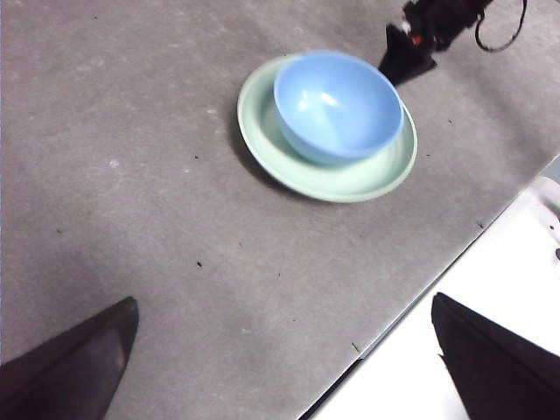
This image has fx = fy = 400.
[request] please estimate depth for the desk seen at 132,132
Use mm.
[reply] around 416 mm
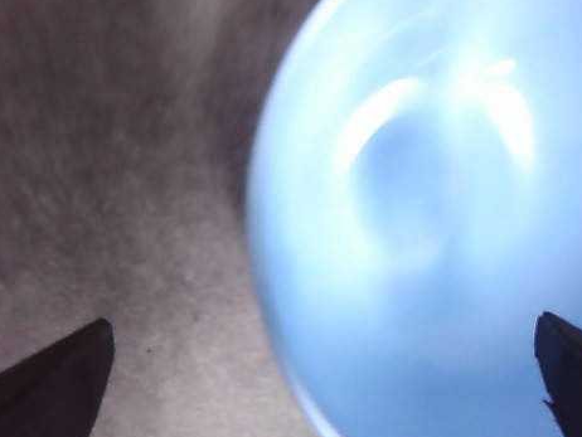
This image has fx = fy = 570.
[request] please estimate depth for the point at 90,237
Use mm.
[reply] around 153 mm
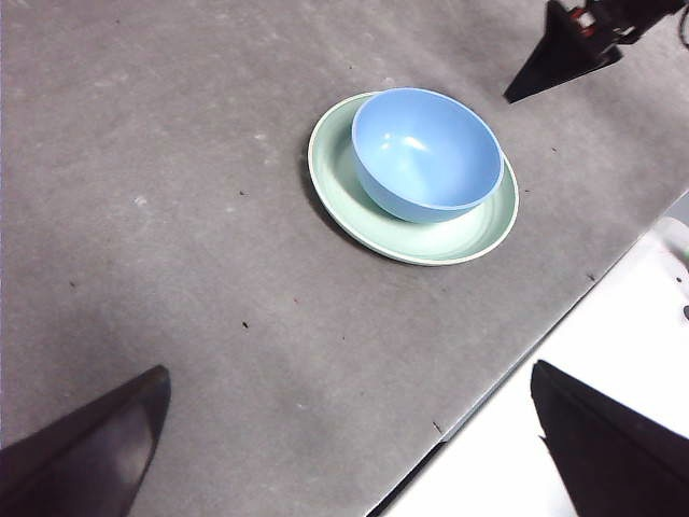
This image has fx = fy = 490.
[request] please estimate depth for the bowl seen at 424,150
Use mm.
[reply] around 476 mm
